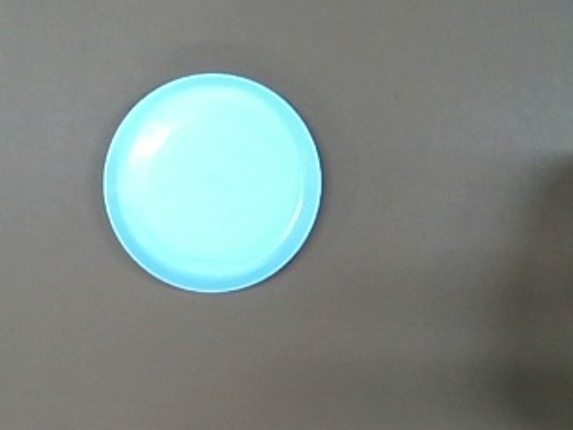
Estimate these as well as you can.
Measured from the camera, the blue plate at pixel <215, 182> is 61.9 centimetres away.
The spot at pixel <243, 87> lies at roughly 60.9 centimetres from the camera.
The estimated distance from the blue plate at pixel <215, 182> to the spot at pixel <520, 184> is 26.3 centimetres.
In camera coordinates, the spot at pixel <544, 22> has a depth of 64.3 centimetres.
distance from the spot at pixel <243, 87> to the spot at pixel <454, 164> is roughly 19.4 centimetres
The range from the camera to the spot at pixel <256, 384> is 63.5 centimetres.
The spot at pixel <469, 131> is at a depth of 64.1 centimetres.
The straight-line distance between the spot at pixel <544, 22> and the spot at pixel <256, 384> is 39.6 centimetres.
